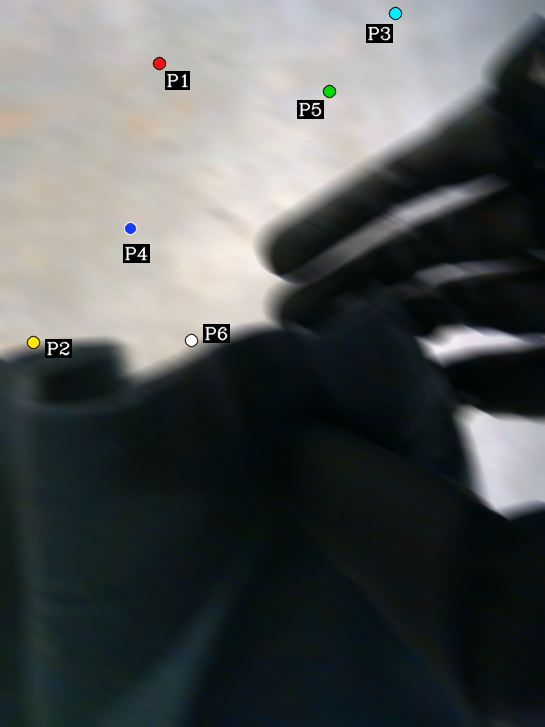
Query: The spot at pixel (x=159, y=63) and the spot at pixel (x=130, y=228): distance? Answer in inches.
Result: 7.9 inches
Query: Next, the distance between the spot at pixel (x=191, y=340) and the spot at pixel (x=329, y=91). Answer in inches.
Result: 17.1 inches
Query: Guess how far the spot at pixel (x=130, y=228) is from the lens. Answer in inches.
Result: 20.1 inches
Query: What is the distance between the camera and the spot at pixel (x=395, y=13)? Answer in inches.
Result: 28.5 inches
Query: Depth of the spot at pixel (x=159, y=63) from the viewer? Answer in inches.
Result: 20.4 inches
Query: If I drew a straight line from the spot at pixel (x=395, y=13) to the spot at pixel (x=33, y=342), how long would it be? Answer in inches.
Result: 30.0 inches
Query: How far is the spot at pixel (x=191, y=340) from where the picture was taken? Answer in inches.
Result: 22.0 inches
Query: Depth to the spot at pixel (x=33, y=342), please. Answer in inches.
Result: 18.4 inches
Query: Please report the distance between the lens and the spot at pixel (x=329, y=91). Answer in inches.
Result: 26.0 inches
